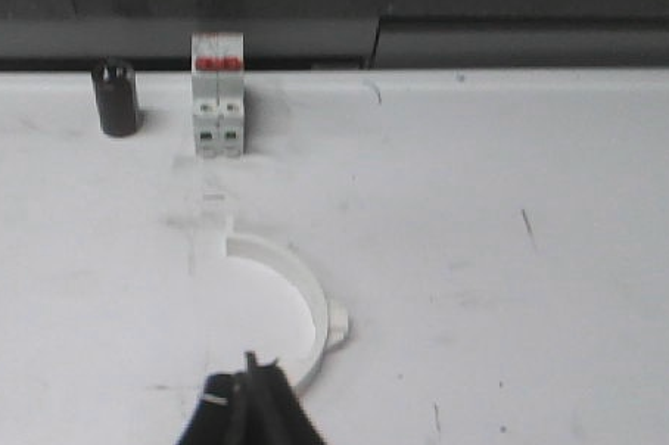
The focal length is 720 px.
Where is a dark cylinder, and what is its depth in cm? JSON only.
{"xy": [114, 75], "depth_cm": 50.2}
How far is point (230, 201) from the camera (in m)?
0.498
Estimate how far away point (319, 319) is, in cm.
43.1
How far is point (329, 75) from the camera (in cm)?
57.9
